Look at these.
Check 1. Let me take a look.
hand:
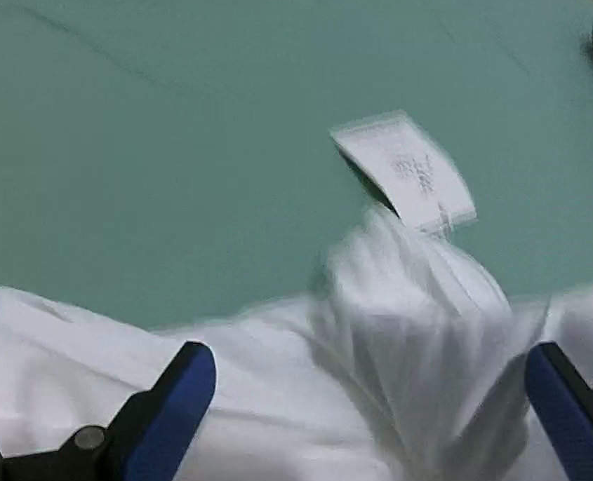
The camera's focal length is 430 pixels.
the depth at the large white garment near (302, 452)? 166 millimeters
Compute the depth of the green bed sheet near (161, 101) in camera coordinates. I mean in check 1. 270 millimeters
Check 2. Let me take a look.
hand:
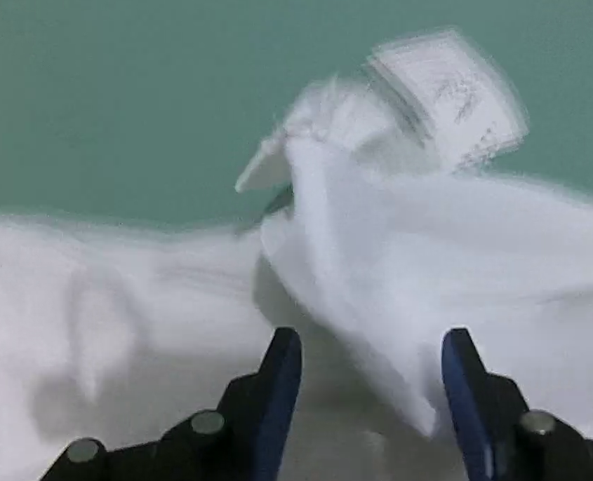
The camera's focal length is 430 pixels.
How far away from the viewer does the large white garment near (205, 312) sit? 159 millimeters
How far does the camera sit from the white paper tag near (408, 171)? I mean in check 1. 263 millimeters
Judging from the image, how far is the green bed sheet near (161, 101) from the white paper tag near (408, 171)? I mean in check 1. 171 millimeters
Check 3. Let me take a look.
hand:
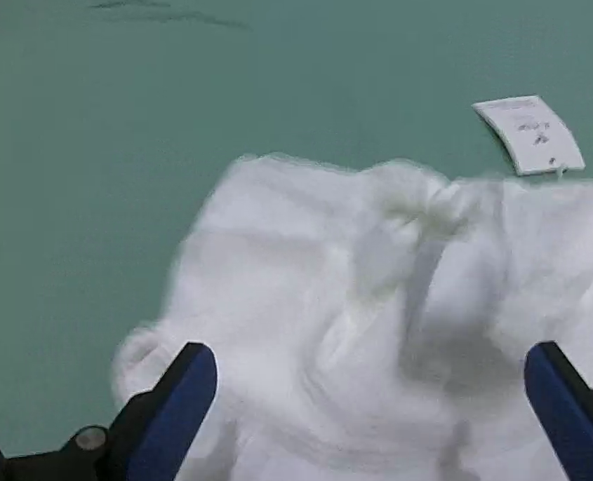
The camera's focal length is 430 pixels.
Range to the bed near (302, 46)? 391 millimeters
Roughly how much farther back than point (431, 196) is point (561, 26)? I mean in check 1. 270 millimeters
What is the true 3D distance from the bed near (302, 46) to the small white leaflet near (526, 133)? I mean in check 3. 230 millimeters
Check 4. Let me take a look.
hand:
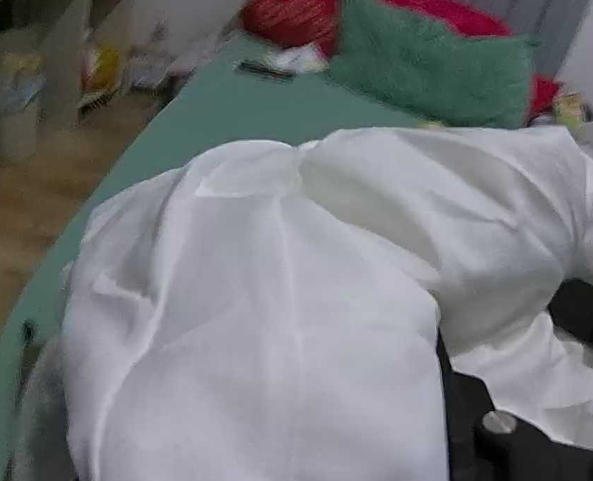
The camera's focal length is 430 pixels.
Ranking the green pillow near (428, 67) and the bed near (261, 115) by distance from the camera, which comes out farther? the green pillow
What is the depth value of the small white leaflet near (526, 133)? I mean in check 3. 277 millimeters
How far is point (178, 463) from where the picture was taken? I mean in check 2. 72 millimeters
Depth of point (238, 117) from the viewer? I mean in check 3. 328 millimeters
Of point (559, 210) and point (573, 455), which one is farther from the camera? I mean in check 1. point (559, 210)
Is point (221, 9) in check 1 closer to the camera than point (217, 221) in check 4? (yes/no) no
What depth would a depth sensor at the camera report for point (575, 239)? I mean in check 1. 276 millimeters
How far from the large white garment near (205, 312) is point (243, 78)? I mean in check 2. 129 millimeters
